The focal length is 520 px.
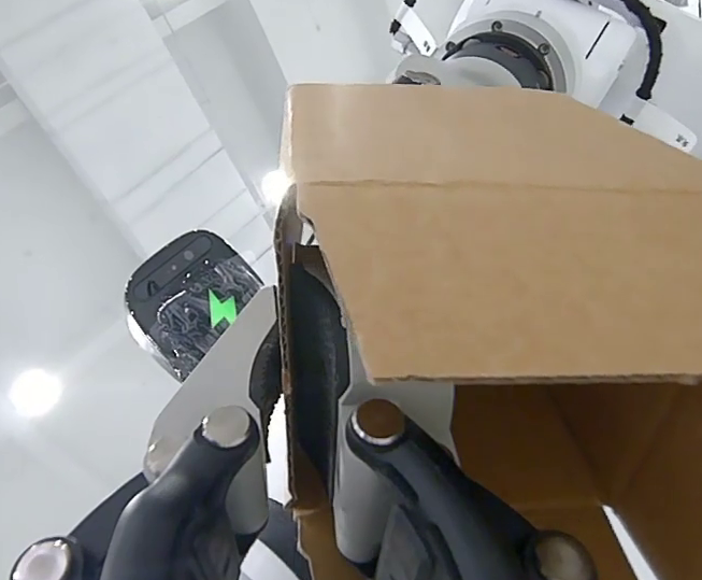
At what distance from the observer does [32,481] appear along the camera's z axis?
11.967ft

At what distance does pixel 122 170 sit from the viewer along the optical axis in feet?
10.655

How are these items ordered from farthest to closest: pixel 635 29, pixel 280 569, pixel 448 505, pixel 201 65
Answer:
pixel 201 65
pixel 280 569
pixel 635 29
pixel 448 505

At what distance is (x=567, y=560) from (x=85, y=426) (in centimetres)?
435.3

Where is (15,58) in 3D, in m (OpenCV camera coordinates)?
(-1.947, -1.325, 2.887)

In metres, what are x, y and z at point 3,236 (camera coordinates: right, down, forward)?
(-2.306, -0.341, 3.302)

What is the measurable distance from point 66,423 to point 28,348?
0.636 metres

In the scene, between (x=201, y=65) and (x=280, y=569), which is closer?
(x=280, y=569)

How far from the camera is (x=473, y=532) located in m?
0.071

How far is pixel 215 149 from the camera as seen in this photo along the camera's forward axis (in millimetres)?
3569

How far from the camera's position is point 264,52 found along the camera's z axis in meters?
3.666

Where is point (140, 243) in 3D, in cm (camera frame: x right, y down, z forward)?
(-141.0, -28.5, 336.1)

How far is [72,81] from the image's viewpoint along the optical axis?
3.048m

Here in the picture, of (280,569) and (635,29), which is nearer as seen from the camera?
(635,29)

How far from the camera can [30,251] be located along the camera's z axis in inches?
133.99

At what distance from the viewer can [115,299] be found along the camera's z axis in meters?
3.712

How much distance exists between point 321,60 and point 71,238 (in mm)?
2285

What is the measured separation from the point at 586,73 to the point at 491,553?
300mm

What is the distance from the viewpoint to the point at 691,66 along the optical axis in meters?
0.313

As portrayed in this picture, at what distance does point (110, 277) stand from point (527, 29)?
3880 mm

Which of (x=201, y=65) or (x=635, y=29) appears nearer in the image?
(x=635, y=29)

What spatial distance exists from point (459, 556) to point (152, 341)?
544mm

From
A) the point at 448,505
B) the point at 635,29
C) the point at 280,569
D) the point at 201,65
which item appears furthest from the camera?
the point at 201,65
